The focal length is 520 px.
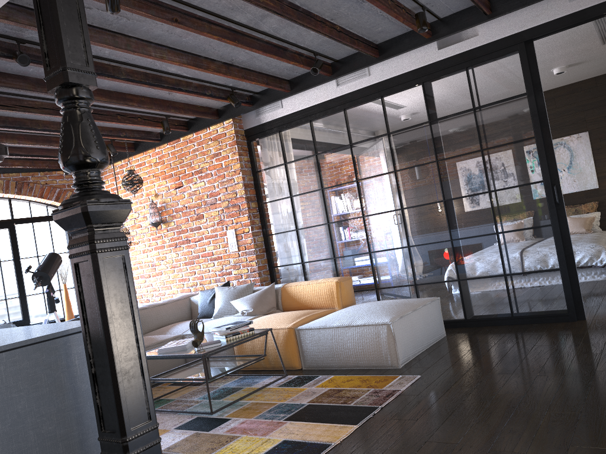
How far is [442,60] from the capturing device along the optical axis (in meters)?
4.77

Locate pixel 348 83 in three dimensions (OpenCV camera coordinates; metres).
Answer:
(0.46, -1.49, 5.30)

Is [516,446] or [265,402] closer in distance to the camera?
[516,446]

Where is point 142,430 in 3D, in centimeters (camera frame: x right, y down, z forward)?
(-55, 68, 179)

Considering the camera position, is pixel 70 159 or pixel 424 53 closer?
pixel 70 159

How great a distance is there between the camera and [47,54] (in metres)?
1.84

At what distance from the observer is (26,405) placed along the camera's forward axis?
181cm

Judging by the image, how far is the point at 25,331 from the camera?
2.24 metres

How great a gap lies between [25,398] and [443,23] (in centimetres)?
419

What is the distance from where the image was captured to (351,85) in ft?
17.4

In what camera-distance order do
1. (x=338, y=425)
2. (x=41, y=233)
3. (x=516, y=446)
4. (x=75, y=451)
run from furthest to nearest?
(x=41, y=233) > (x=338, y=425) > (x=516, y=446) > (x=75, y=451)

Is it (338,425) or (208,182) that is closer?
(338,425)

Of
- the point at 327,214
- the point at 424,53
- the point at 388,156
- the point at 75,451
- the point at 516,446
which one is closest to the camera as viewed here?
the point at 75,451

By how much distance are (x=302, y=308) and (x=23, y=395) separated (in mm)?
3492

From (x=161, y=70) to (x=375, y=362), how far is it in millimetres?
3051

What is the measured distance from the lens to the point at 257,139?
239 inches

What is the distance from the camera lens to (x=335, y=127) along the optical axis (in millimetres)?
5468

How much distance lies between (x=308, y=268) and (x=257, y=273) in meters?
0.60

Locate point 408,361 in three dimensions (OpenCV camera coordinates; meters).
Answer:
(0.80, 0.99, 3.96)

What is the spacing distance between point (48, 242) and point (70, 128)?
44.0m

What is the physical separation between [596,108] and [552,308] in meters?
4.74

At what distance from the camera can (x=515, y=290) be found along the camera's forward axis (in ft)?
15.0

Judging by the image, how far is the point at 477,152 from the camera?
4.68 meters
